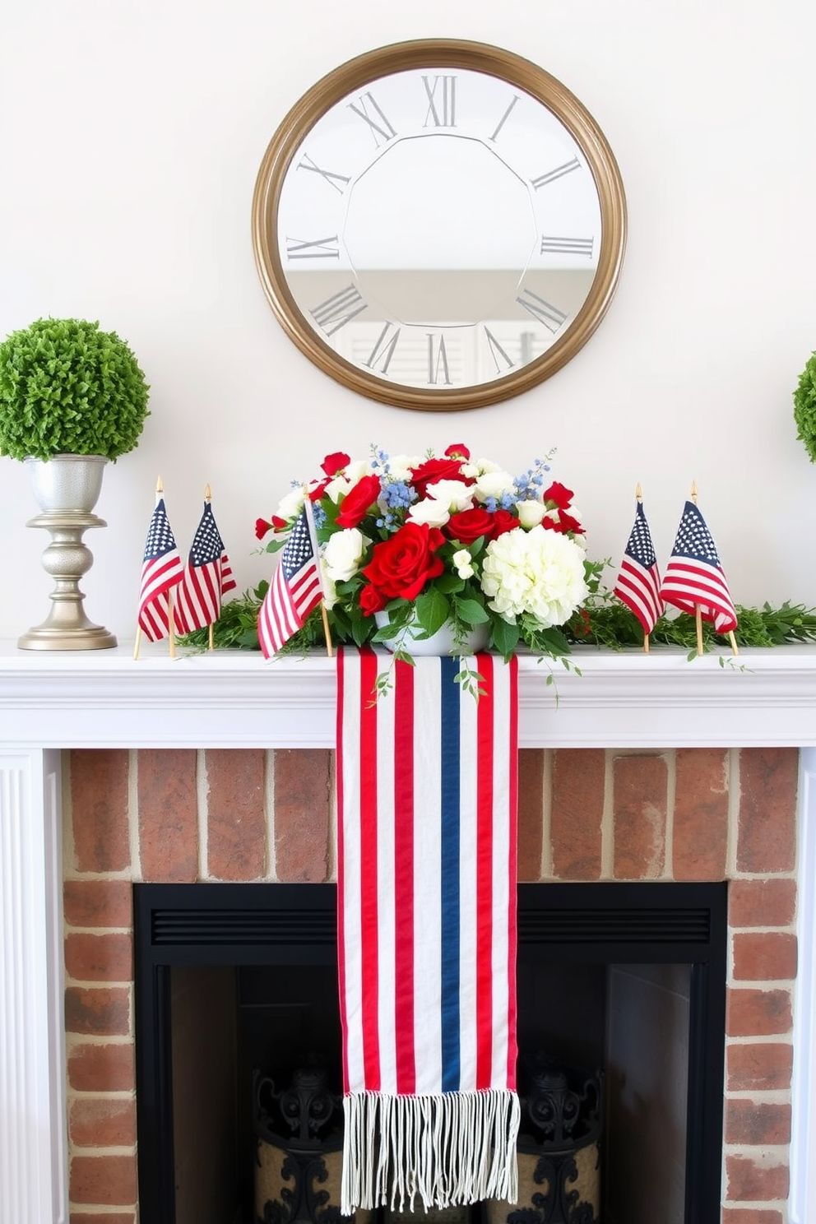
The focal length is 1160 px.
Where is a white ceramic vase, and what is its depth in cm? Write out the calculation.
Position in the image: (433, 640)
Endpoints: (377, 626), (486, 644)
Size in pixels = √((486 − 377)² + (644 − 626)²) = 110 px
True size ≈ 15.7 cm
Depth = focal length × true size / size in pixels = 1160 × 15.7 / 110 = 165.6 cm
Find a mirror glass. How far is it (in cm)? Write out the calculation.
Position in the image: (441, 225)
Endpoints: (253, 225), (620, 225)
Size in pixels = 620 − 253 = 367 px
True size ≈ 61.2 cm
Depth = focal length × true size / size in pixels = 1160 × 61.2 / 367 = 193.4 cm
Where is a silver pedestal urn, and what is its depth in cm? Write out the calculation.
Position in the image: (67, 549)
Endpoints: (67, 456), (67, 649)
Size in pixels = 649 − 456 = 193 px
True size ≈ 29.6 cm
Depth = focal length × true size / size in pixels = 1160 × 29.6 / 193 = 177.9 cm
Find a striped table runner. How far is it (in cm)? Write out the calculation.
Position in the image: (426, 932)
Endpoints: (426, 662), (431, 1206)
Size in pixels = √((431 − 426)² + (1206 − 662)²) = 544 px
True size ≈ 80.2 cm
Depth = focal length × true size / size in pixels = 1160 × 80.2 / 544 = 171.0 cm
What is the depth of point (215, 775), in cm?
181.9
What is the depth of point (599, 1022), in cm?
215.7
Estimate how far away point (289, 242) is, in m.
1.936
